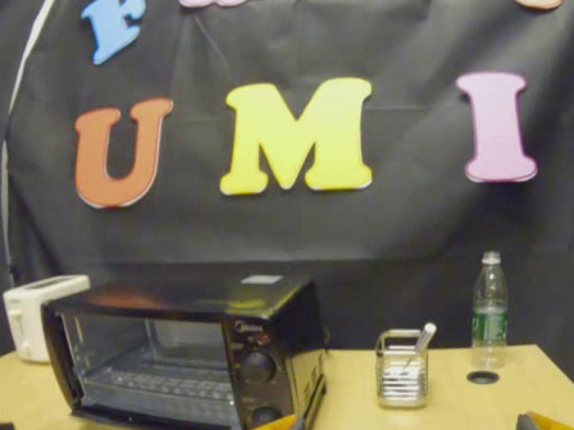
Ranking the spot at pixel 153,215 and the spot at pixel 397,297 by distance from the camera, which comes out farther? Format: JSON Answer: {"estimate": "spot at pixel 153,215"}
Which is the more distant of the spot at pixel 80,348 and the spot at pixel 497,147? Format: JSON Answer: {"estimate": "spot at pixel 497,147"}
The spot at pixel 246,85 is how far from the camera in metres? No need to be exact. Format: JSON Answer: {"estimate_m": 0.98}
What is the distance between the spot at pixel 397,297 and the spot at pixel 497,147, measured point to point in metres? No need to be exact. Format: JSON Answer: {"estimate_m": 0.45}
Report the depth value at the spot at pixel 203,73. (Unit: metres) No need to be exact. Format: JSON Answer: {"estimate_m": 1.02}
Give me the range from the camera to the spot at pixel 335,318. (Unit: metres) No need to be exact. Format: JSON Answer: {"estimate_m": 0.89}
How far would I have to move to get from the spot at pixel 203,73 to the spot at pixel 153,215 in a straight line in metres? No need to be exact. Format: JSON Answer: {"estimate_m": 0.43}
